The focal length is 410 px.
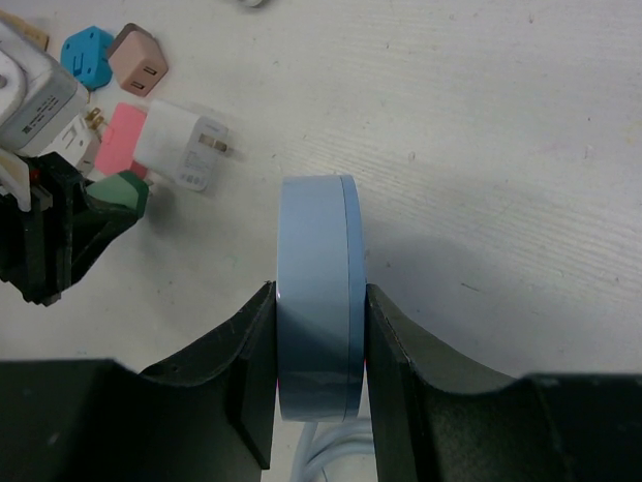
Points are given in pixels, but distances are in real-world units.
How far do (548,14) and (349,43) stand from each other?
0.383 feet

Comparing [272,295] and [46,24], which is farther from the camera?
[46,24]

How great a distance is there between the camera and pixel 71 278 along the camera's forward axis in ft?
0.901

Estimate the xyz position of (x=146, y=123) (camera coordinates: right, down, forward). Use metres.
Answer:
(-0.135, -0.091, 0.315)

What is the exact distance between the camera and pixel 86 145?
0.379 meters

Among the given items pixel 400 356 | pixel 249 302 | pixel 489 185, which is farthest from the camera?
pixel 489 185

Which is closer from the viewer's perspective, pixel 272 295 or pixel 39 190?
pixel 272 295

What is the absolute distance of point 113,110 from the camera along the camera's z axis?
1.276ft

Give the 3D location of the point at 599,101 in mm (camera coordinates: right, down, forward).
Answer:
(137, -68, 196)

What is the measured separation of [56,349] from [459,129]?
414 millimetres

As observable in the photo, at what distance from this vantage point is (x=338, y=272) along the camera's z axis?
12.4 centimetres

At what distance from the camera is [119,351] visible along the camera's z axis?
35.1cm

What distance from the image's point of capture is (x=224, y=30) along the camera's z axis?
32.7 centimetres

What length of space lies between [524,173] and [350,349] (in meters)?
0.146

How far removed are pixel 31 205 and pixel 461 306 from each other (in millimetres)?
227

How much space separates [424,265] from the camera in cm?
23.0

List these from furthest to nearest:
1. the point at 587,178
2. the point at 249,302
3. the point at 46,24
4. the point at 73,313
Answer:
the point at 46,24
the point at 73,313
the point at 587,178
the point at 249,302

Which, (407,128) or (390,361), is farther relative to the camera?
(407,128)

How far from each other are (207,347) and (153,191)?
0.966 feet

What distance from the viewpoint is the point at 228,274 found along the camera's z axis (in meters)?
0.299

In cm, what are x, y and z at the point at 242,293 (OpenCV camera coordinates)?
(-5.6, 3.7, 29.1)

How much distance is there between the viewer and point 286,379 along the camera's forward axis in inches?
5.10

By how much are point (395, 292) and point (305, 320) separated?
0.123 m
